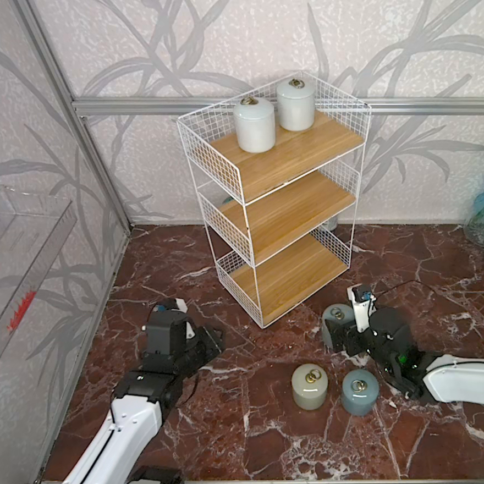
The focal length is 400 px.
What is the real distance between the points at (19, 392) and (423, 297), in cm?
93.8
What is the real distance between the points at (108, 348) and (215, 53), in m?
0.73
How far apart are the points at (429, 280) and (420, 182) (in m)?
0.29
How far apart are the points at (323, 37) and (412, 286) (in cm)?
64.4
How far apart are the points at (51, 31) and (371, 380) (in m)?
0.99
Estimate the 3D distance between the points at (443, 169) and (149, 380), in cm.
92.9
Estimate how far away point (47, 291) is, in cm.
91.8
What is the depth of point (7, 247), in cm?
75.3
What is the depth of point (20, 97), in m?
0.82
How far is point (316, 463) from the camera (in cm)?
80.9
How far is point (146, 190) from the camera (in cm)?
117.4
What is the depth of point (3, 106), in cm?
77.6
